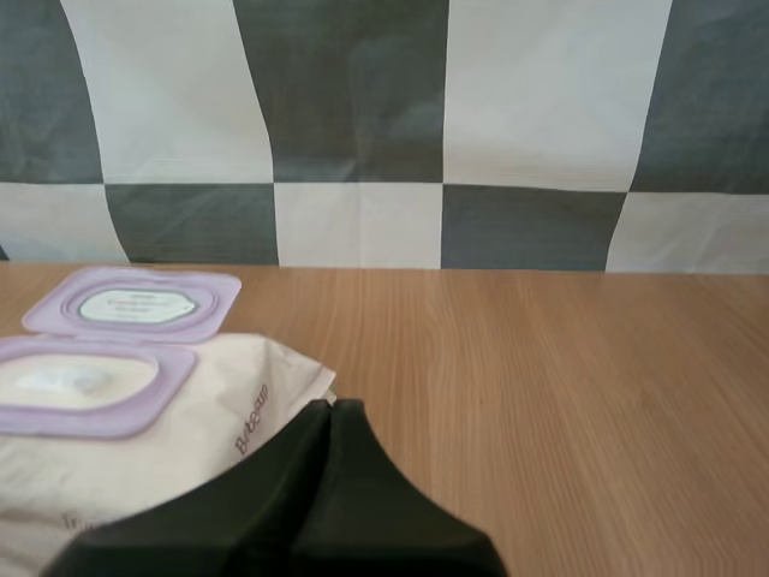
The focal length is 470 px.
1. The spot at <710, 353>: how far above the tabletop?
0.0 inches
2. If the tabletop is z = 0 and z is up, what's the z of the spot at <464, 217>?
1.9 inches
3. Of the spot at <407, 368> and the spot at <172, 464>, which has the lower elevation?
the spot at <407, 368>
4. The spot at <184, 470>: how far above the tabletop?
2.6 inches
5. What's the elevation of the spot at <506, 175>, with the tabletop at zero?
3.6 inches
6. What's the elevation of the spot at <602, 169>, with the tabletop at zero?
3.9 inches
